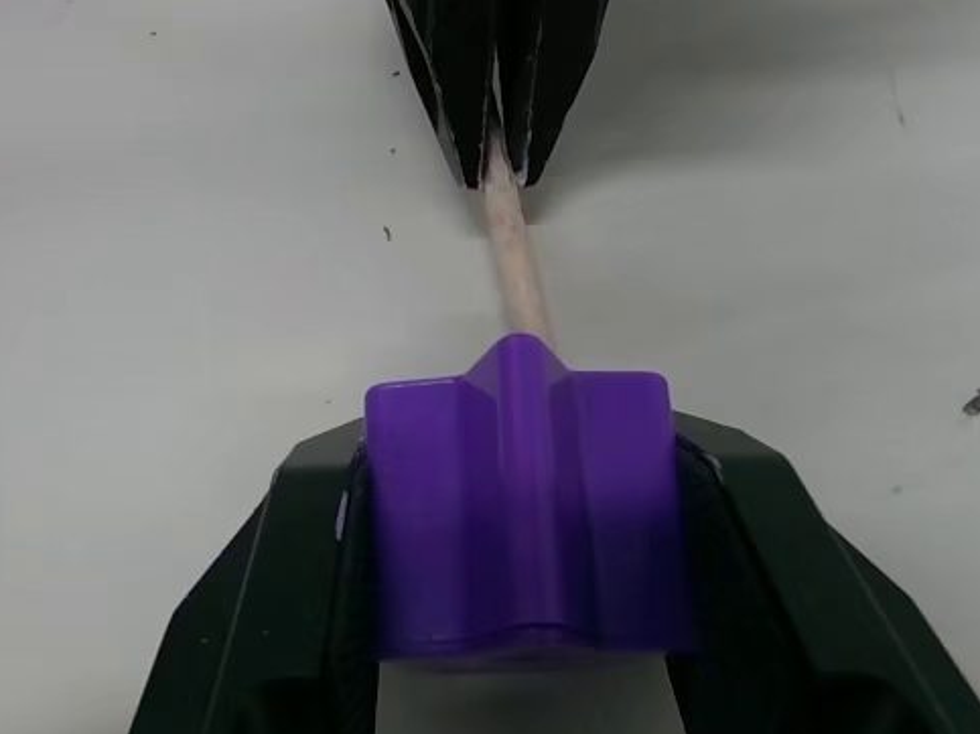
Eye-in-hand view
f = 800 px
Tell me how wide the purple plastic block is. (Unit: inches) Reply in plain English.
The true width of the purple plastic block is 1.2 inches.

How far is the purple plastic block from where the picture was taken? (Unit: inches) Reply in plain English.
The image puts the purple plastic block at a depth of 2.9 inches.

